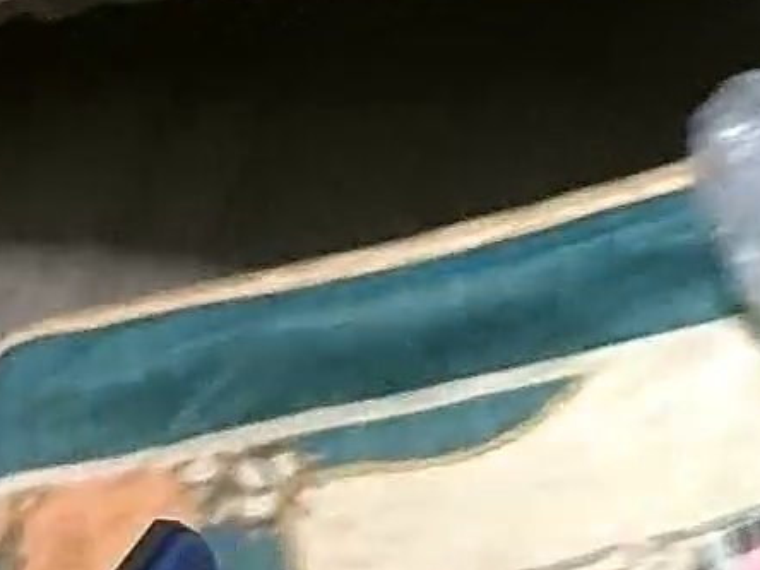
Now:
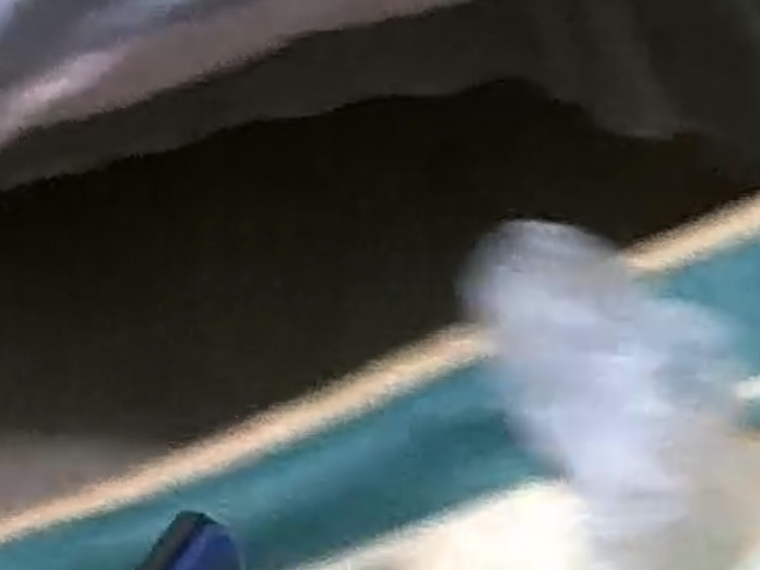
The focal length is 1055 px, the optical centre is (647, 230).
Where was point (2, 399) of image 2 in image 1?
[106, 214]
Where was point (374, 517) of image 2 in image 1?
[551, 337]
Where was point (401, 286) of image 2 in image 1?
[534, 156]
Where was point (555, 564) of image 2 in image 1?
[742, 399]
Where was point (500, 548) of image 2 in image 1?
[682, 378]
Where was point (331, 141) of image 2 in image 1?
[476, 9]
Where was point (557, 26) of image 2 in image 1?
out of view
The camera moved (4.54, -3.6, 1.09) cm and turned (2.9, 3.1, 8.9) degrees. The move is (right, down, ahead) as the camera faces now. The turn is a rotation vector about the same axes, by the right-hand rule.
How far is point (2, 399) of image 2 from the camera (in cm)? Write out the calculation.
In image 1: (106, 214)
Lens distortion: too large to triangulate
Depth ≈ 64.9 cm
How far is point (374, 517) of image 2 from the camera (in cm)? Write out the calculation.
In image 1: (551, 337)
Lens distortion: too large to triangulate
Depth ≈ 32.0 cm
